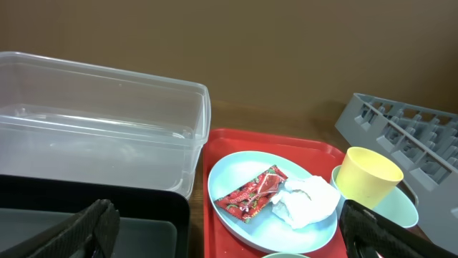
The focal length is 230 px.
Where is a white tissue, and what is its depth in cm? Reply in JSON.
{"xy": [304, 203], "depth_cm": 30.5}
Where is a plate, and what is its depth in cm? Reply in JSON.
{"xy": [266, 233], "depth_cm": 29.1}
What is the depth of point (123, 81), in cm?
38.3
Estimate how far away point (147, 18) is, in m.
0.510
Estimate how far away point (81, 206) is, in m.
0.257
